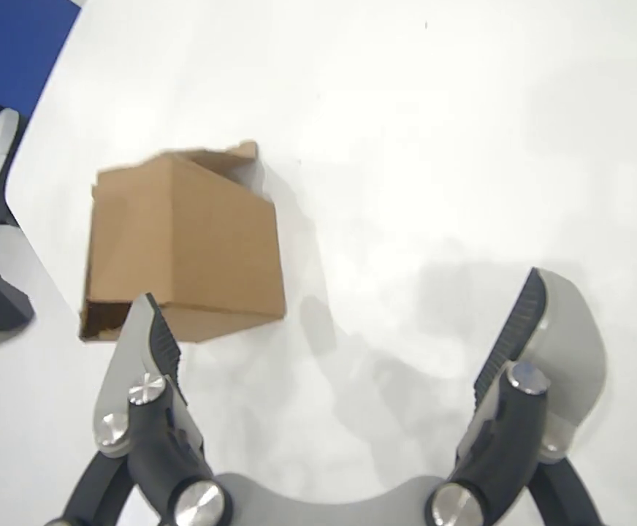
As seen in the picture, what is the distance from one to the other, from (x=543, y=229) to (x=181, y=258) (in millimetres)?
166

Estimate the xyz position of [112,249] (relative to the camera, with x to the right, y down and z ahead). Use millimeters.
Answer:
(-100, -7, 172)

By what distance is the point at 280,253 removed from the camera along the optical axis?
0.232 meters

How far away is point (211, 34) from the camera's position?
329 millimetres

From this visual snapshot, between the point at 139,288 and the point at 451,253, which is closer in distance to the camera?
the point at 139,288

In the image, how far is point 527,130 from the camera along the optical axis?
0.558ft

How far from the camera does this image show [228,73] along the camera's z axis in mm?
302

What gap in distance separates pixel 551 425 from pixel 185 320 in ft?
0.503

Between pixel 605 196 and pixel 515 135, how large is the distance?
5.0cm

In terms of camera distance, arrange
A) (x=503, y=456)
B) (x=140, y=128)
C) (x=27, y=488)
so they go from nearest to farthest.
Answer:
1. (x=503, y=456)
2. (x=140, y=128)
3. (x=27, y=488)

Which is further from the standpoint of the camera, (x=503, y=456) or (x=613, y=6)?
(x=613, y=6)

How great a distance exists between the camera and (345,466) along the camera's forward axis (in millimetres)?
180

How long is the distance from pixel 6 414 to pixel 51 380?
60.9 centimetres

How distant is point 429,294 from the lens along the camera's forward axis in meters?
0.177

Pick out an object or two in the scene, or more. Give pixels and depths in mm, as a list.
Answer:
- carton (184, 246): 167 mm

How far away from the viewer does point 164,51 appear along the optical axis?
36.8 cm

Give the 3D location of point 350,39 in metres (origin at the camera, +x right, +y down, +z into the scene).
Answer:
(0.024, -0.153, 0.241)

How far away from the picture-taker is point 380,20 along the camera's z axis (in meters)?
0.231
